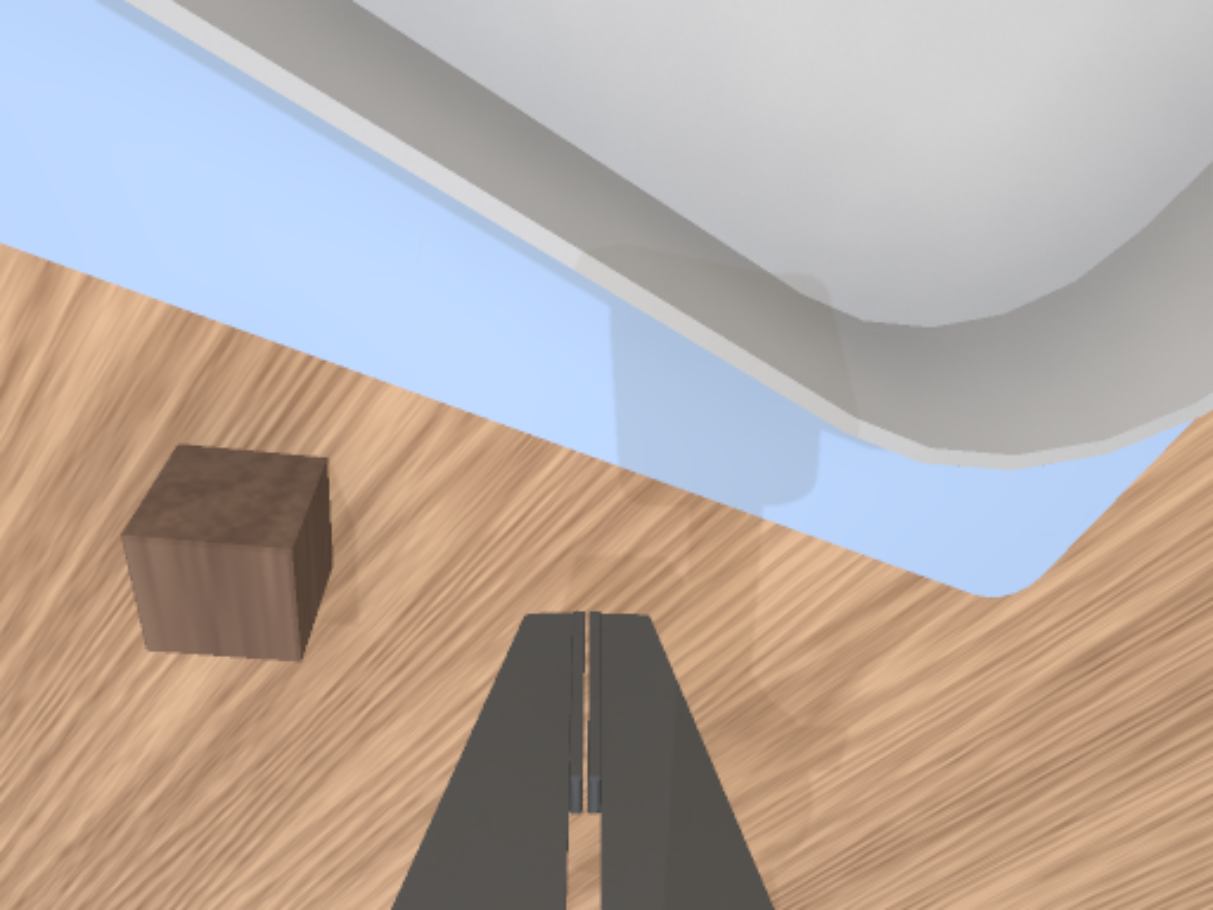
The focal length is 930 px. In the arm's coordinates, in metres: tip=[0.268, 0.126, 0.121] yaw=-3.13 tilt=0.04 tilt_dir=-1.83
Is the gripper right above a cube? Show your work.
Cube: pixel (230, 553)
Spot straight below the gripper: (586, 440)
Error right in the picture ≈ -0.064 m
Error up in the picture ≈ -0.005 m
Picture right, in the arm's axes = (cos(yaw), sin(yaw)) = (cos(-3.13), sin(-3.13)) = (-1.000, -0.012)
Picture up, in the arm's axes = (-sin(yaw), cos(yaw)) = (0.012, -1.000)
Move = error right × picture right + error up × picture up = -0.064 × (-1.000, -0.012) + (-0.005) × (0.012, -1.000) = (0.064, 0.006) m
Target = tip + move = (0.268, 0.126) + (0.064, 0.006) = (0.332, 0.132) m
Distance to move = √(0.064² + 0.006²) = 0.064 m
Lined up (within 0.02 m)? 0.064 ≥ 0.02, so no
